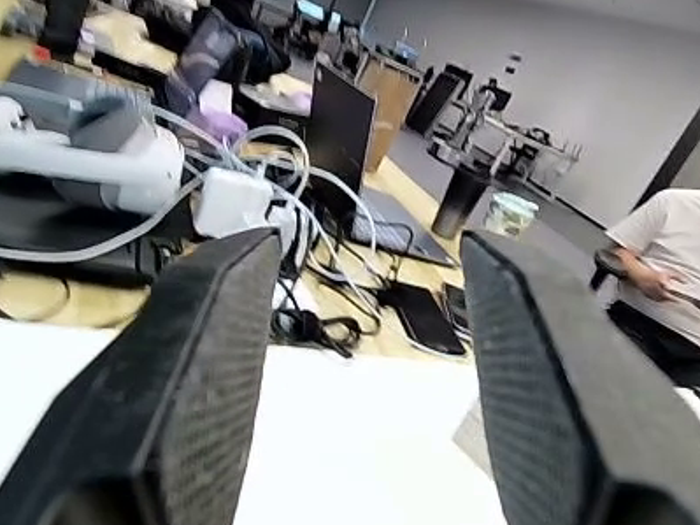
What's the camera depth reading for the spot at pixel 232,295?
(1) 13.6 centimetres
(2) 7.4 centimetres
(2) 7.4 centimetres
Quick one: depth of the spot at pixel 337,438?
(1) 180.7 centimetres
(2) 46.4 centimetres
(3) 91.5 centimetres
(2) 46.4 centimetres
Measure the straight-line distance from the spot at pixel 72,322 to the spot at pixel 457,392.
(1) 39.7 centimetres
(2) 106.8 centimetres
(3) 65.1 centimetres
(1) 39.7 centimetres
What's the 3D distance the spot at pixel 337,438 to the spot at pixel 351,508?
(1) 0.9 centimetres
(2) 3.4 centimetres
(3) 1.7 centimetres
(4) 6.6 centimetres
(4) 6.6 centimetres
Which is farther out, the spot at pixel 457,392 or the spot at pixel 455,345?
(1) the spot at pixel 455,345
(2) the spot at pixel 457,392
(1) the spot at pixel 455,345
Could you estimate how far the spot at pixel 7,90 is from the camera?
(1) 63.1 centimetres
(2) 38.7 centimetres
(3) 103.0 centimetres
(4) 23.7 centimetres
(1) 63.1 centimetres
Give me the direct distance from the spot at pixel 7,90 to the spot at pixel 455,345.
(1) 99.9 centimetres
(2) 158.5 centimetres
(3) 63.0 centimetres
(3) 63.0 centimetres
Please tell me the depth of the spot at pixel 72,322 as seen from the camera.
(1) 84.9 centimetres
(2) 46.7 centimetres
(2) 46.7 centimetres
